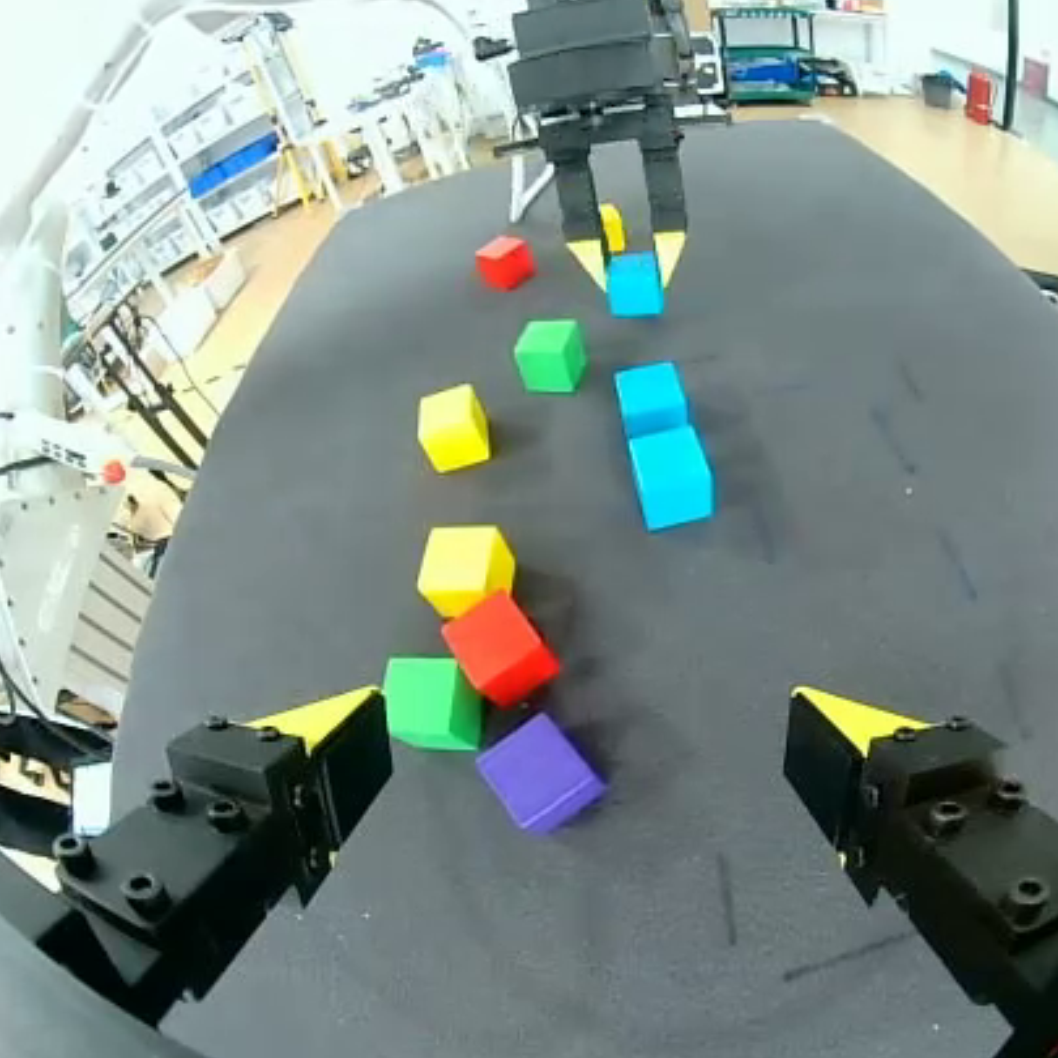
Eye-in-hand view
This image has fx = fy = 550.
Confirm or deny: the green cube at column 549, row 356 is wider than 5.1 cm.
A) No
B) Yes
A
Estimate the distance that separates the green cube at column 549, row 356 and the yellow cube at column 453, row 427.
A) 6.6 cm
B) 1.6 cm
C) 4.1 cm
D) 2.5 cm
A
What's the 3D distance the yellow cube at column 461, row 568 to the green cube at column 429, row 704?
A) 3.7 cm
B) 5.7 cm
B
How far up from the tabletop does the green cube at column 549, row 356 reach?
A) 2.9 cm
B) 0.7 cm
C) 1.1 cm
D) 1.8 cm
A
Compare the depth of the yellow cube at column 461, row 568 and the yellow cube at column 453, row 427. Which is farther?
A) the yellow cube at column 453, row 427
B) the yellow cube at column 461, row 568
A
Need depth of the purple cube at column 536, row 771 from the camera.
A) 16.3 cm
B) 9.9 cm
A
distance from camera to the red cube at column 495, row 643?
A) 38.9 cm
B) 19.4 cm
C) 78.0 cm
B
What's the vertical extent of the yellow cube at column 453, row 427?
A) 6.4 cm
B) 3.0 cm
B
